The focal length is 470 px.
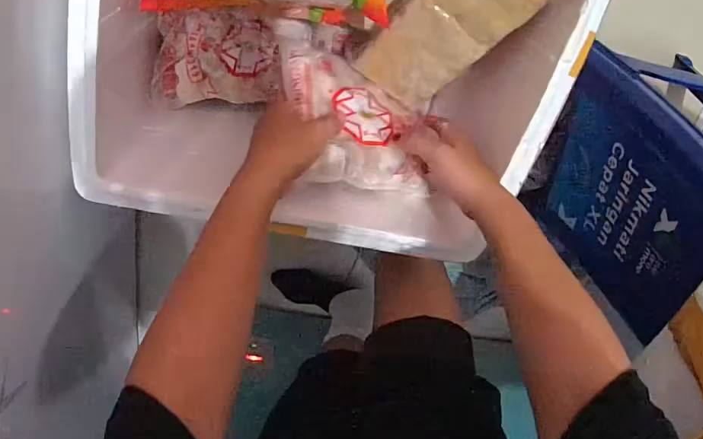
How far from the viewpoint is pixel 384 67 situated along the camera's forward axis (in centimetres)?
47.0

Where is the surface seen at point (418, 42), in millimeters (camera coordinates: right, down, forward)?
(68, -172, 432)

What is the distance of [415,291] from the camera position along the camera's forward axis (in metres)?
0.59

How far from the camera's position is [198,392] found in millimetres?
291

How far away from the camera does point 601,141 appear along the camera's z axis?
24.26 inches

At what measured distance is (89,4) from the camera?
29.0 cm

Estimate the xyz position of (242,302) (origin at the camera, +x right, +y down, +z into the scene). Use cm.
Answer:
(-7.9, 6.0, 33.1)

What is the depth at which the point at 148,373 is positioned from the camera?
0.28 meters

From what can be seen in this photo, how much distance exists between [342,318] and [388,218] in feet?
1.42

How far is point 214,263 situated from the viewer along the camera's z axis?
0.32 m

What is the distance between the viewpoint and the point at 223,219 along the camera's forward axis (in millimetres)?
337

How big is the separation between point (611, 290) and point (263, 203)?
1.815 ft

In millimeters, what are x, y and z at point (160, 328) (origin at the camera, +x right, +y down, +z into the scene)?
(-130, 74, 295)

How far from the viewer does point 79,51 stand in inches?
12.40
